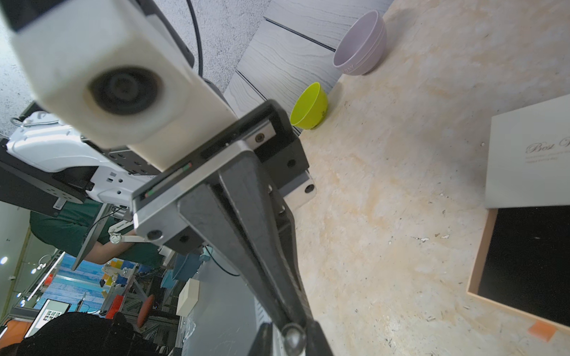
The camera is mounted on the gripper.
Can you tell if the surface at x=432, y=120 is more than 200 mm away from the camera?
yes
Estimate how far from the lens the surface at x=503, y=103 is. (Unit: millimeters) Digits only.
260
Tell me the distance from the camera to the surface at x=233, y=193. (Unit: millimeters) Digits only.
109
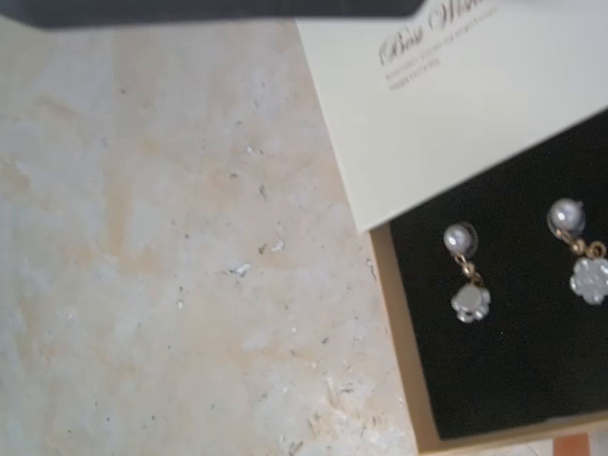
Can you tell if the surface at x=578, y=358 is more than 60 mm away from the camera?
yes
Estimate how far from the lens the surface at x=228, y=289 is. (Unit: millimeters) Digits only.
241
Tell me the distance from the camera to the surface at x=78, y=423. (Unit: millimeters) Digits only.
299
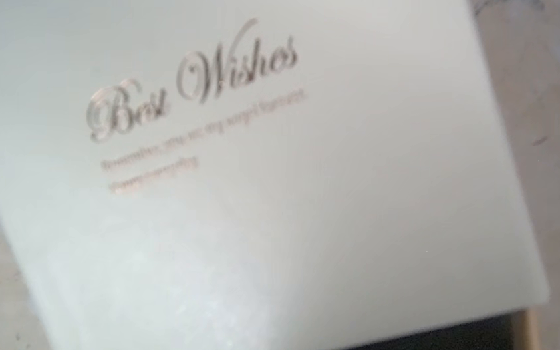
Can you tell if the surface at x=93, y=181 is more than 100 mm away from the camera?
no
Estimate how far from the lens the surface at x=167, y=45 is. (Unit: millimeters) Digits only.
79
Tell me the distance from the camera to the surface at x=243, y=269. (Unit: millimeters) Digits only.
80
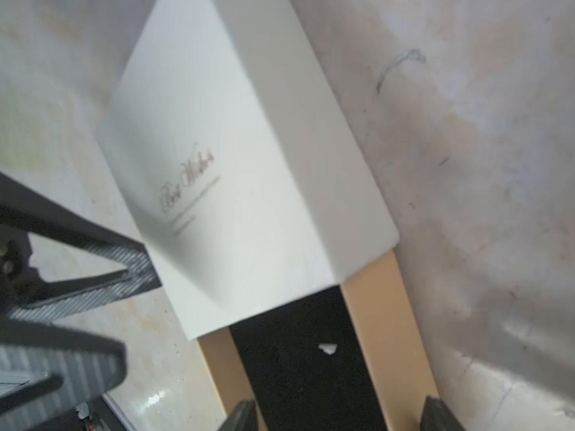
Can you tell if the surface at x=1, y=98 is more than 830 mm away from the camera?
no
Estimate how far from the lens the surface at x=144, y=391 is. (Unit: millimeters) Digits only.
324
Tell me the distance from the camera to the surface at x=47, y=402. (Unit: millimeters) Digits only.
106
